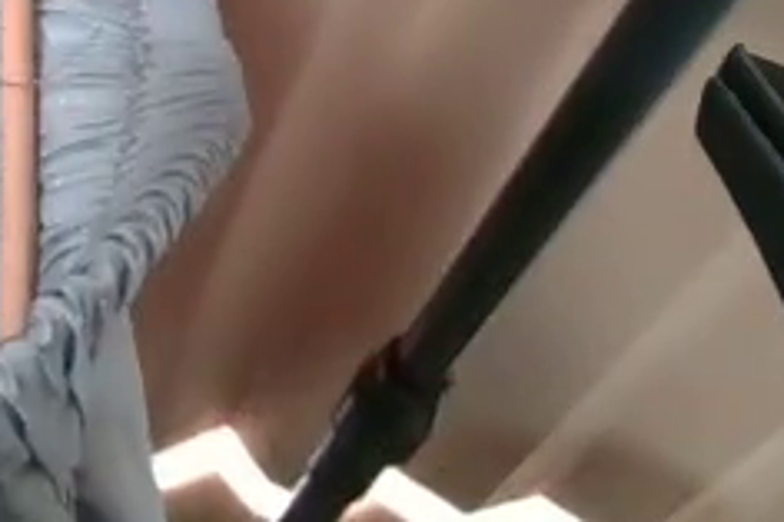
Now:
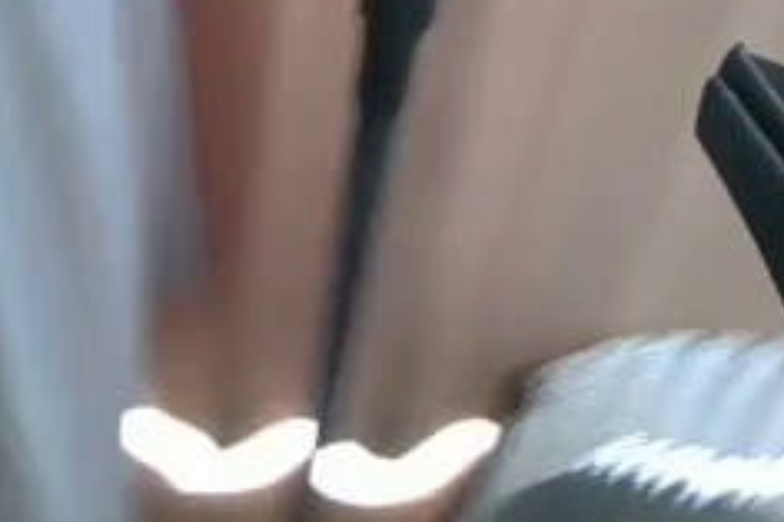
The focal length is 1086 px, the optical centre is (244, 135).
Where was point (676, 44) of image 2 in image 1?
[676, 220]
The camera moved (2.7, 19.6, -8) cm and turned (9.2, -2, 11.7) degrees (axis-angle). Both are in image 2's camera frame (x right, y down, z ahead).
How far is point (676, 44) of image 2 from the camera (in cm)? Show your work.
In image 1: (676, 220)
Lens distortion: small
With the camera's turn undone = (676, 220) rotated by (-9.2, 2, -11.7) degrees = (756, 303)
Parallax in y = 303 - 44 = 259 px
Pixels from centre = 303 - 135 = 168 px
Depth = (focal length * move down - pixels from centre * move ahead) / parallax = (1086 * 19.6 - 168 * (-8)) / 259 = (21285.6 - (-1344)) / 259 = 22629.6 / 259 = 87.4 cm
